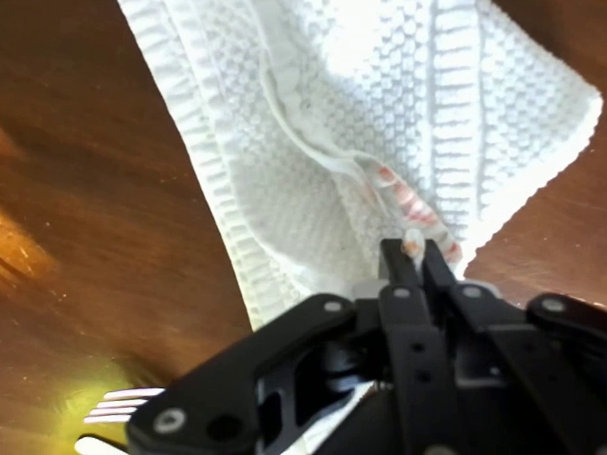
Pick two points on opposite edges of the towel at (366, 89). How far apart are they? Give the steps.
Actual size ≈ 12.1 cm
Endpoints: (192, 163), (518, 26)
Size in pixels = √((518 - 192)² + (163 - 26)²) = 354 px
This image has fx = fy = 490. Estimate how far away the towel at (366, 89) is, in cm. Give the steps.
Depth = focal length × actual size / size in pixels = 490 × 12.1 / 354 = 16.7 cm
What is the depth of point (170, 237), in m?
0.205
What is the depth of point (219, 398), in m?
0.090
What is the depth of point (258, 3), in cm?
16.2
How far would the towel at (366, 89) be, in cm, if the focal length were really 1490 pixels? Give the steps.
Depth = focal length × actual size / size in pixels = 1490 × 12.1 / 354 = 50.9 cm
